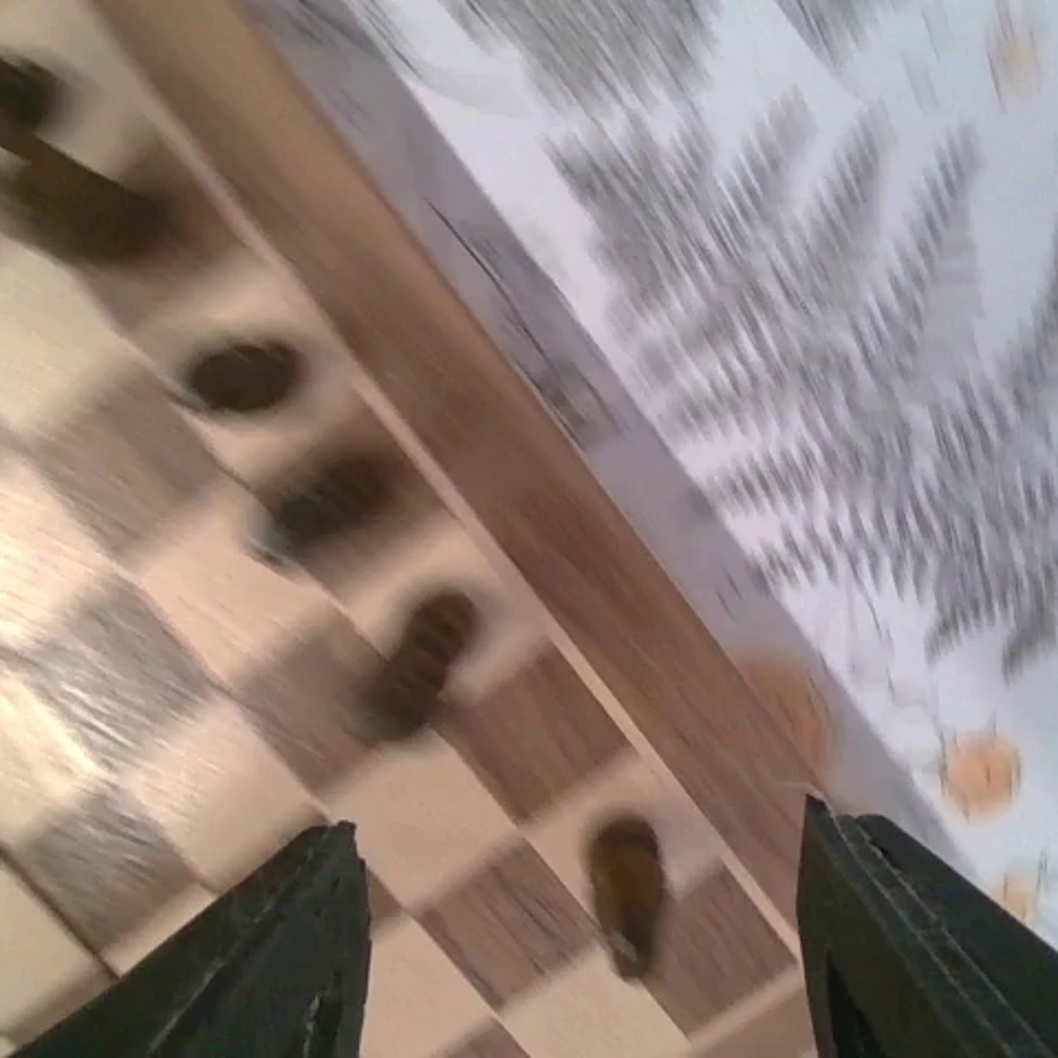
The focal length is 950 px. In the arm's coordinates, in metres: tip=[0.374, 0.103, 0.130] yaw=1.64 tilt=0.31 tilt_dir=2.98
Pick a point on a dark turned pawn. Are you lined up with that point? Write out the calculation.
Dark turned pawn: pixel (627, 849)
Spot straight below the gripper: (571, 639)
Offset right in the picture ≈ 0.011 m
Offset up in the picture ≈ -0.044 m
Picture right, in the arm's axes = (cos(yaw), sin(yaw)) = (cos(1.64), sin(1.64)) = (-0.069, 0.998)
Picture up, in the arm's axes = (-sin(yaw), cos(yaw)) = (-0.998, -0.069)
Move = offset right × picture right + offset up × picture up = 0.011 × (-0.069, 0.998) + (-0.044) × (-0.998, -0.069) = (0.043, 0.014) m
Target = tip + move = (0.374, 0.103) + (0.043, 0.014) = (0.417, 0.117) m
Distance to move = √(0.043² + 0.014²) = 0.045 m
Lined up (within 0.02 m)? 0.045 ≥ 0.02, so no
